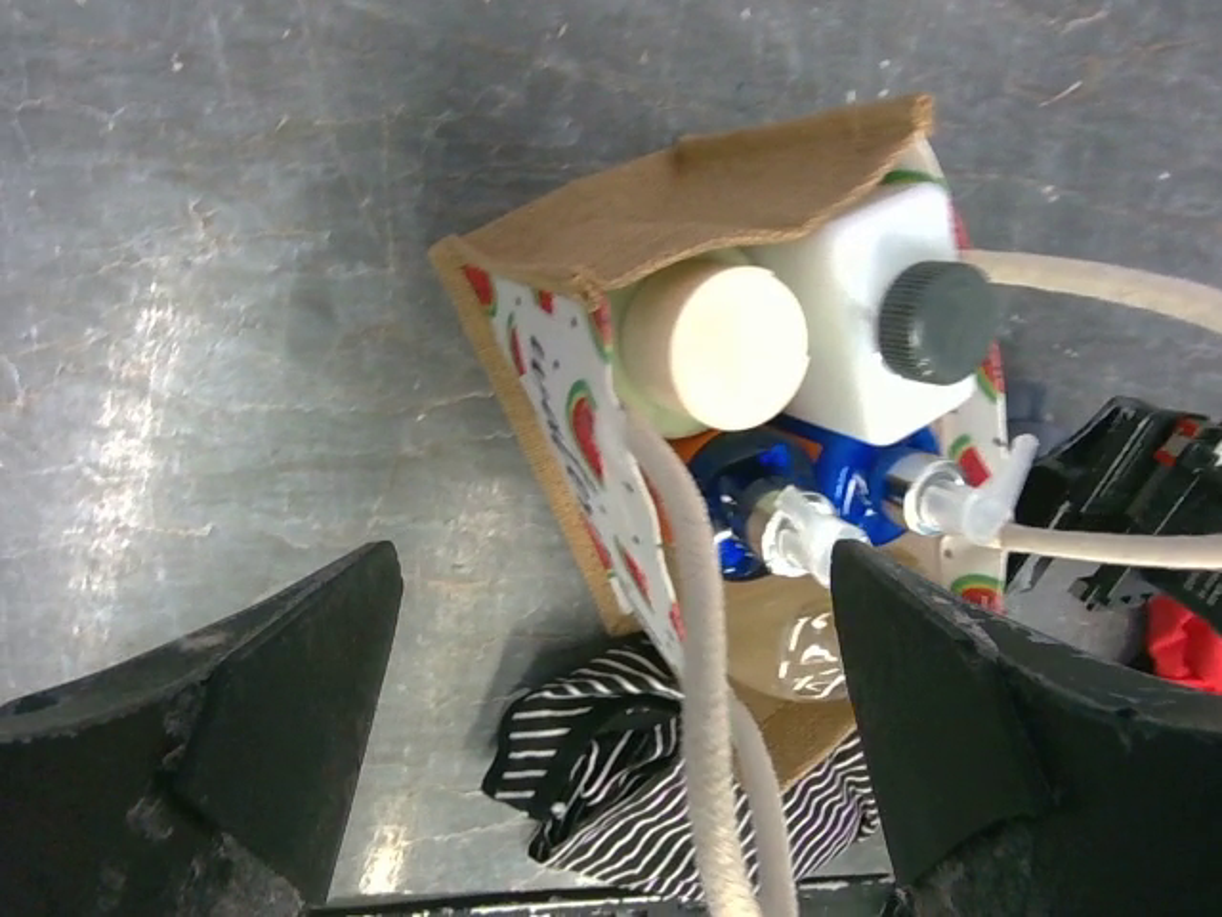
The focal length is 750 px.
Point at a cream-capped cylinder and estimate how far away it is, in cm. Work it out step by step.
Location: (715, 339)
Edge pixels: (714, 262), (714, 426)
Size in the image = 426 - 262 = 164 px
True size ≈ 4.6 cm
Distance = focal length × true size / size in the image = 750 × 4.6 / 164 = 21.0 cm
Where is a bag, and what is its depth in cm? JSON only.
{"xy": [527, 277], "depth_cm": 22.4}
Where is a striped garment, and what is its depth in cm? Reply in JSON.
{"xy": [587, 763], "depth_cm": 36.7}
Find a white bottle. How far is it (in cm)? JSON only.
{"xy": [902, 316], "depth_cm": 21.0}
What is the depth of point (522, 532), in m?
0.372
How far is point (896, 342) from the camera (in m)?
0.213
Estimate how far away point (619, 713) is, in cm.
36.9
